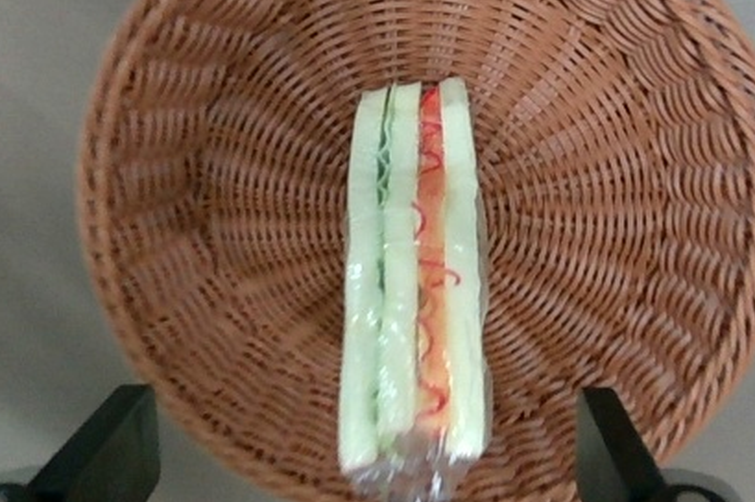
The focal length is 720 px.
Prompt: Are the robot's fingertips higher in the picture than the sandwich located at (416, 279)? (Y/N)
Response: N

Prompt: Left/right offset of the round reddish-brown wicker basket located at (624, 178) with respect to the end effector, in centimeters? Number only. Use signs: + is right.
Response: 10.3

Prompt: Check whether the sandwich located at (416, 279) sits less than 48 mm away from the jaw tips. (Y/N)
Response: N

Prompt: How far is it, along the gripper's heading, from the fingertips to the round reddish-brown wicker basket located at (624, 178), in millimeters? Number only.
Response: 166

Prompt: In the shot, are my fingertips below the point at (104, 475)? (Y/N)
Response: N

